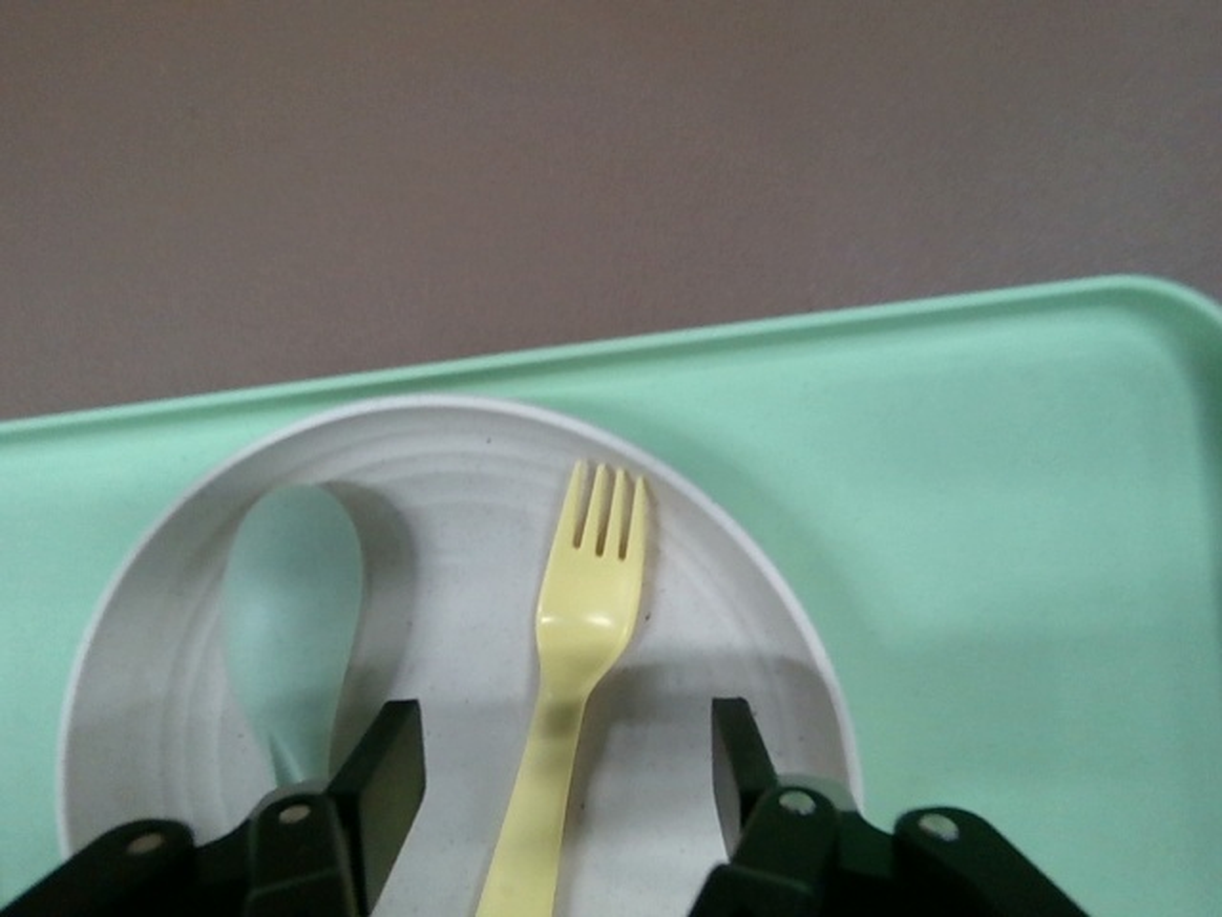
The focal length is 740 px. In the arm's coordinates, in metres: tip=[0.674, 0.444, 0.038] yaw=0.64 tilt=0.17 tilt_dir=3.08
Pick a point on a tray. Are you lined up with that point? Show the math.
Tray: at (993, 497)
Spot straight below the gripper: (582, 701)
Offset right in the picture ≈ 0.104 m
Offset up in the picture ≈ 0.049 m
Picture right, in the arm's axes = (cos(yaw), sin(yaw)) = (cos(0.64), sin(0.64)) = (0.802, 0.597)
Picture up, in the arm's axes = (-sin(yaw), cos(yaw)) = (-0.597, 0.802)
Move = offset right × picture right + offset up × picture up = 0.104 × (0.802, 0.597) + 0.049 × (-0.597, 0.802) = (0.054, 0.101) m
Target = tip + move = (0.674, 0.444) + (0.054, 0.101) = (0.728, 0.545) m
Length of the move = √(0.054² + 0.101²) = 0.115 m
Lined up (within 0.02 m)? 0.115 ≥ 0.02, so no
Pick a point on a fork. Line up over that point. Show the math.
Fork: at (589, 593)
Spot straight below the gripper: (582, 701)
Offset right in the picture ≈ 0.003 m
Offset up in the picture ≈ 0.028 m
Picture right, in the arm's axes = (cos(yaw), sin(yaw)) = (cos(0.64), sin(0.64)) = (0.802, 0.597)
Picture up, in the arm's axes = (-sin(yaw), cos(yaw)) = (-0.597, 0.802)
Move = offset right × picture right + offset up × picture up = 0.003 × (0.802, 0.597) + 0.028 × (-0.597, 0.802) = (-0.014, 0.024) m
Target = tip + move = (0.674, 0.444) + (-0.014, 0.024) = (0.660, 0.468) m
Length of the move = √((-0.014)² + 0.024²) = 0.028 m
Lined up before moving (within 0.02 m)? 0.028 ≥ 0.02, so no
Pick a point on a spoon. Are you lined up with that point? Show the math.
Spoon: at (291, 593)
Spot straight below the gripper: (582, 701)
Offset right in the picture ≈ -0.070 m
Offset up in the picture ≈ 0.028 m
Picture right, in the arm's axes = (cos(yaw), sin(yaw)) = (cos(0.64), sin(0.64)) = (0.802, 0.597)
Picture up, in the arm's axes = (-sin(yaw), cos(yaw)) = (-0.597, 0.802)
Move = offset right × picture right + offset up × picture up = -0.070 × (0.802, 0.597) + 0.028 × (-0.597, 0.802) = (-0.073, -0.019) m
Target = tip + move = (0.674, 0.444) + (-0.073, -0.019) = (0.601, 0.425) m
Length of the move = √((-0.073)² + (-0.019)²) = 0.075 m
Lined up (within 0.02 m)? 0.075 ≥ 0.02, so no
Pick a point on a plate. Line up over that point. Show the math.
Plate: at (459, 516)
Spot straight below the gripper: (582, 701)
Offset right in the picture ≈ -0.034 m
Offset up in the picture ≈ 0.045 m
Picture right, in the arm's axes = (cos(yaw), sin(yaw)) = (cos(0.64), sin(0.64)) = (0.802, 0.597)
Picture up, in the arm's axes = (-sin(yaw), cos(yaw)) = (-0.597, 0.802)
Move = offset right × picture right + offset up × picture up = -0.034 × (0.802, 0.597) + 0.045 × (-0.597, 0.802) = (-0.054, 0.016) m
Target = tip + move = (0.674, 0.444) + (-0.054, 0.016) = (0.620, 0.460) m
Length of the move = √((-0.054)² + 0.016²) = 0.056 m
Lined up before moving (within 0.02 m)? 0.056 ≥ 0.02, so no
